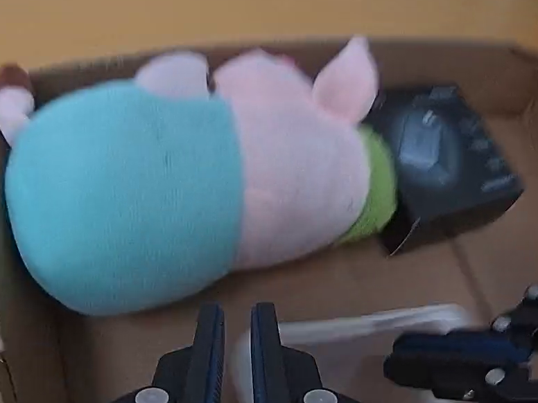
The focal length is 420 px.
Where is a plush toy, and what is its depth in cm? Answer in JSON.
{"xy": [144, 187], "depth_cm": 14.4}
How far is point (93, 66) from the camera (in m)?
0.186
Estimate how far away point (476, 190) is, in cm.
22.8
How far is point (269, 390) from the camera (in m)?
0.090
